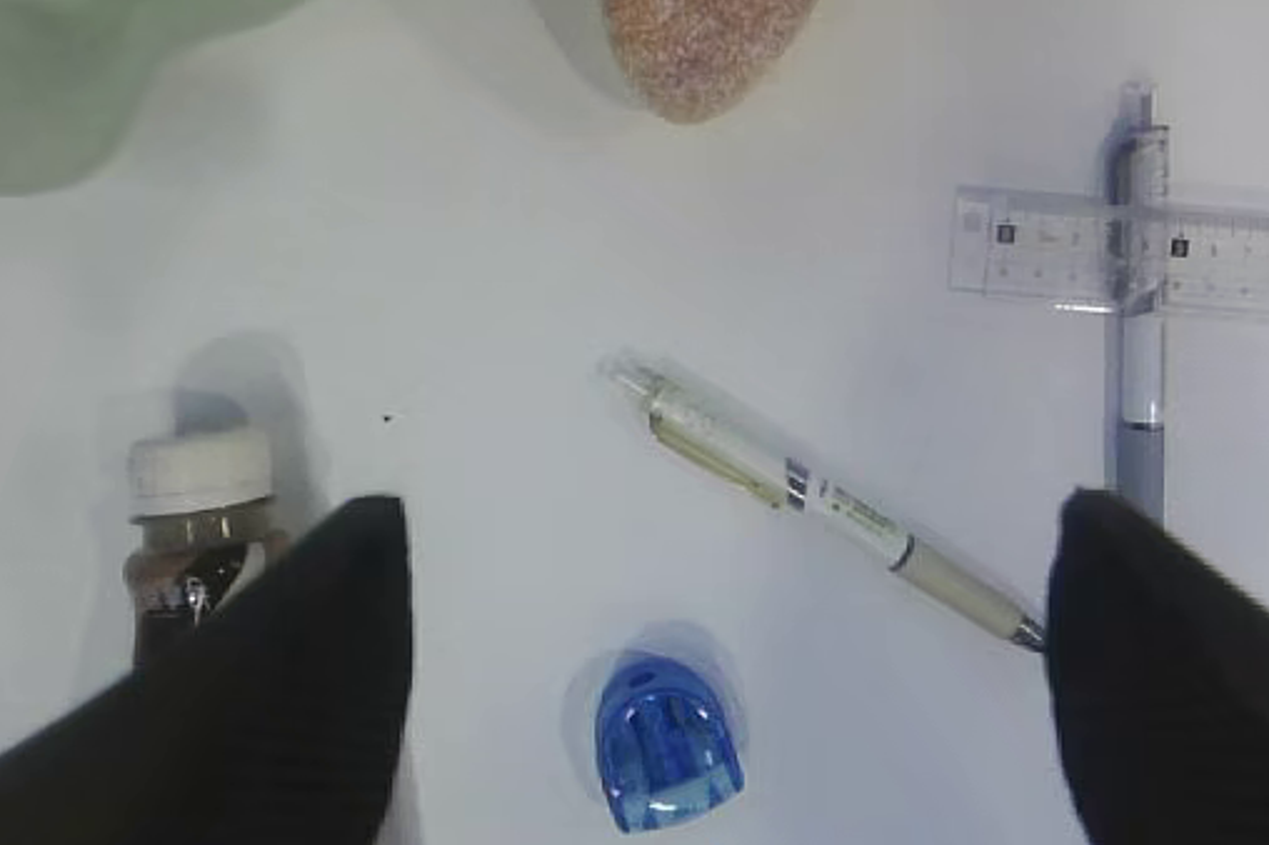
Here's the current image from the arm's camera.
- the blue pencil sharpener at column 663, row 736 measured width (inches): 1.4
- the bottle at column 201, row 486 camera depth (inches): 11.4
